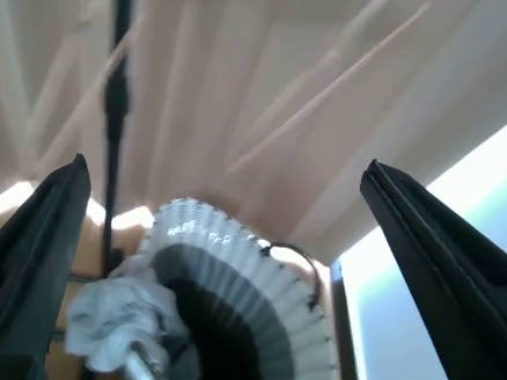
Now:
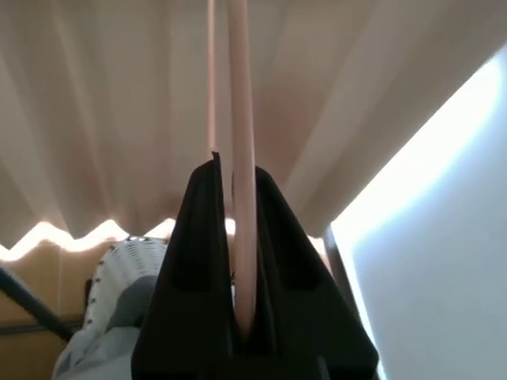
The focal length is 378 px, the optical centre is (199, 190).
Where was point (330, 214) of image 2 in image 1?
[343, 245]
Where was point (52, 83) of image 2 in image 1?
[158, 55]
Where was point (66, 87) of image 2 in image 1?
[167, 61]
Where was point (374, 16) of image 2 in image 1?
[422, 67]
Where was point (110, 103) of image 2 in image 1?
[194, 86]
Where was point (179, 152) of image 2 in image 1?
[230, 149]
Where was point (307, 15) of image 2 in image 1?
[370, 52]
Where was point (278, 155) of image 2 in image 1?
[311, 176]
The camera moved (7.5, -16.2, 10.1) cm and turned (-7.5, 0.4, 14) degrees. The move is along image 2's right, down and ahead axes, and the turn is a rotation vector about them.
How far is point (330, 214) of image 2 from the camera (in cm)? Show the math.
Same point in image 1: (343, 245)
Lens distortion: small
Without the rotation = (343, 245) rotated by (7.5, -0.4, -14) degrees = (342, 160)
Shift in y = 160 − 214 = -54 px
Pixels from centre = 160 − 190 = -30 px
Depth = (focal length × move down − pixels from centre × move ahead) ÷ shift = (378 × (-16.2) − (-30) × 10.1) ÷ (-54) = (-6123.6 − (-303)) ÷ (-54) = -5820.6 ÷ (-54) = 107.8 cm
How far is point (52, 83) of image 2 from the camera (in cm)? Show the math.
Same point in image 1: (158, 55)
Lens distortion: small
Without the rotation = (158, 55) rotated by (7.5, -0.4, -14) degrees = (113, 12)
Shift in y = 12 − 83 = -71 px
Pixels from centre = 12 − 190 = -178 px
Depth = (focal length × move down − pixels from centre × move ahead) ÷ shift = (378 × (-16.2) − (-178) × 10.1) ÷ (-71) = (-6123.6 − (-1797.8)) ÷ (-71) = -4325.8 ÷ (-71) = 60.9 cm
